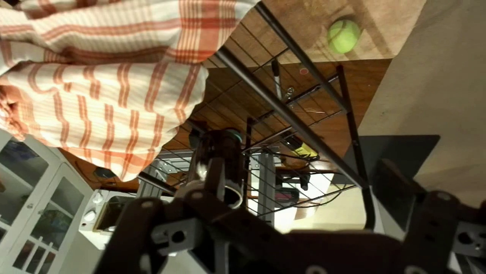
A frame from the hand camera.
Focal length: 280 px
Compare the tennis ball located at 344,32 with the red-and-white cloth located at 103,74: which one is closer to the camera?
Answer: Going with the red-and-white cloth.
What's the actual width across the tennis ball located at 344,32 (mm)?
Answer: Maybe 61 millimeters.
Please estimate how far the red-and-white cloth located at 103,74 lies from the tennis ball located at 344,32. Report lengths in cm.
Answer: About 46.1 centimeters, straight-line.
